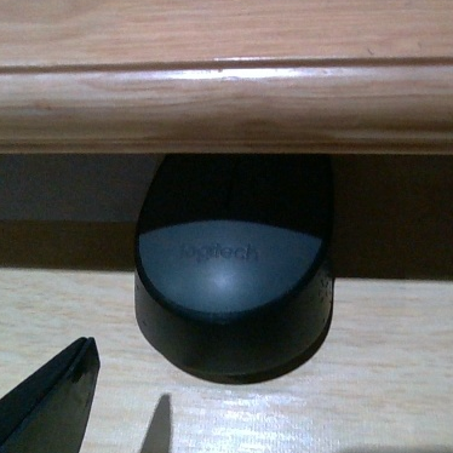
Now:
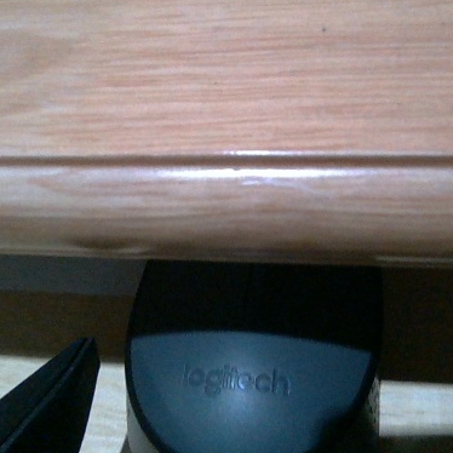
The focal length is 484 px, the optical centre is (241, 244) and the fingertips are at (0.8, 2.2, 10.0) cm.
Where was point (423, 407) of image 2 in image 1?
[368, 295]
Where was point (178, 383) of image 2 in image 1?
[176, 256]
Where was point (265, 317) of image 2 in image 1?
[243, 210]
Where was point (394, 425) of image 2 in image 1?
[344, 308]
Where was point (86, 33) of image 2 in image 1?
out of view
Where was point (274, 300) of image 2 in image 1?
[250, 199]
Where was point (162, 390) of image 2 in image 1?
[164, 262]
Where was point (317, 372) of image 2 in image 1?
[281, 247]
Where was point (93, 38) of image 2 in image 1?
out of view
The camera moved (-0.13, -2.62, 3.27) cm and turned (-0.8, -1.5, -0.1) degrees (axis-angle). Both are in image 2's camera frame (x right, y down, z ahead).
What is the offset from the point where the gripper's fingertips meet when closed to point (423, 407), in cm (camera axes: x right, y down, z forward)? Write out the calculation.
In image 1: (368, 295)
Lens distortion: small
Corrected for the turn = (368, 295) rotated by (0.8, 1.5, 0.1) degrees = (381, 289)
Parallax in y = 289 - 407 = -118 px
Pixels from centre = 289 - 244 = 45 px
Depth = (focal length · move down - pixels from centre · move ahead) / parallax = (484 · (-2.62) - 45 · 3.27) / (-118) = (-1268.08 - 147.15) / (-118) = -1415.23 / (-118) = 12.0 cm
Right of the camera = (x - centre x) · depth / focal length = (423 - 241) · 12.0 / 484 = 4.5 cm
Down from the camera = (y - centre y) · depth / focal length = (407 - 244) · 12.0 / 484 = 4.0 cm
From the fingertips = (right, down, depth) - fingertips = (4.5, 4.0, 12.0) - (0.8, 2.2, 10.0) = (3.7, 1.8, 2.0) cm
Would the fingertips close on that exact spot? no
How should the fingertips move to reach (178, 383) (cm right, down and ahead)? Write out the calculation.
In image 1: (176, 256)
Lens distortion: small
Corrected for the turn = (176, 256) rotated by (0.8, 1.5, 0.1) degrees = (189, 249)
Parallax in y = 249 - 383 = -134 px
Pixels from centre = 249 - 244 = 5 px
Depth = (focal length · move down - pixels from centre · move ahead) / parallax = (484 · (-2.62) - 5 · 3.27) / (-134) = (-1268.08 - 16.35) / (-134) = -1284.43 / (-134) = 9.6 cm
Right of the camera = (x - centre x) · depth / focal length = (178 - 241) · 9.6 / 484 = -1.2 cm
Down from the camera = (y - centre y) · depth / focal length = (383 - 244) · 9.6 / 484 = 2.8 cm
From the fingertips = (right, down, depth) - fingertips = (-1.2, 2.8, 9.6) - (0.8, 2.2, 10.0) = (-2.0, 0.6, -0.4) cm
Would the fingertips close on that exact spot? maybe
